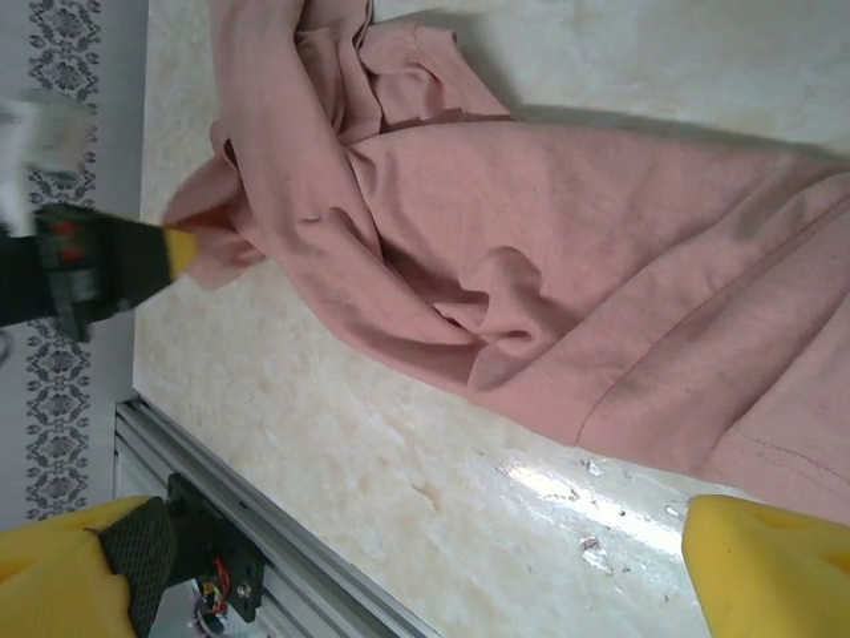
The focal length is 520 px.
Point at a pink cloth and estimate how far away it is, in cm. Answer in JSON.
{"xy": [630, 293], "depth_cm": 20.2}
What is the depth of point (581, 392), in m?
0.207
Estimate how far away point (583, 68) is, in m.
0.247
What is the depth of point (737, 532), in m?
0.078
